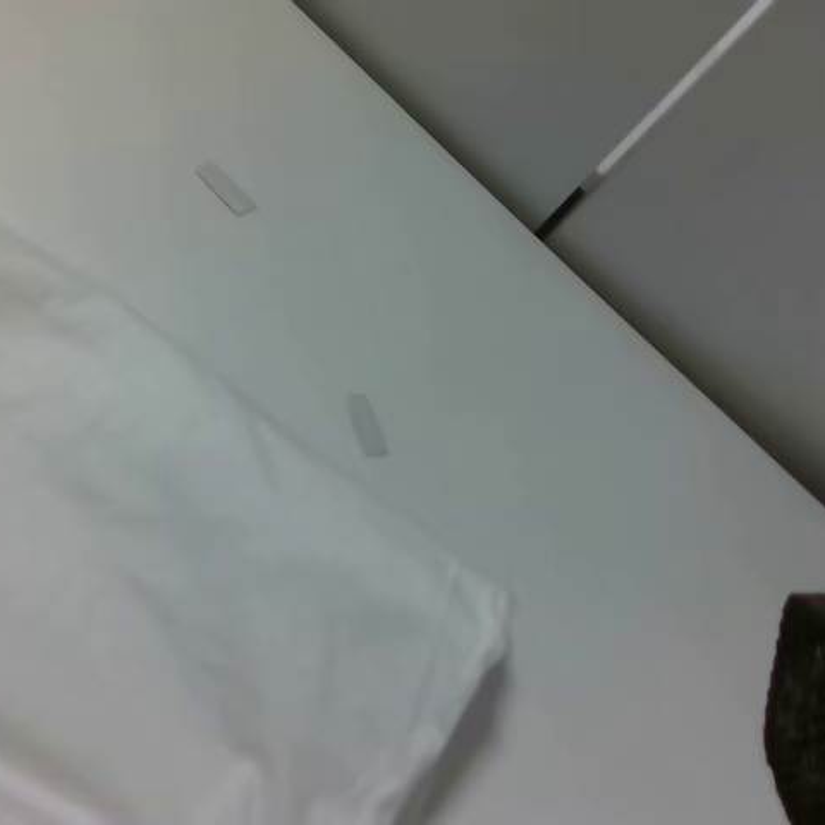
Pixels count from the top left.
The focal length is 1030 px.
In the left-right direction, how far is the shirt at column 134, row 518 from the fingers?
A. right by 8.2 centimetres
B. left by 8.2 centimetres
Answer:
B
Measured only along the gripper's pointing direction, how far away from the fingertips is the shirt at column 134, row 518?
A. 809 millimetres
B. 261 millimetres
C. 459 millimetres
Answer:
B
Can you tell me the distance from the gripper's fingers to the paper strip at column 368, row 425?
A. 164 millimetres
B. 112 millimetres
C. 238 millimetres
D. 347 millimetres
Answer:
D
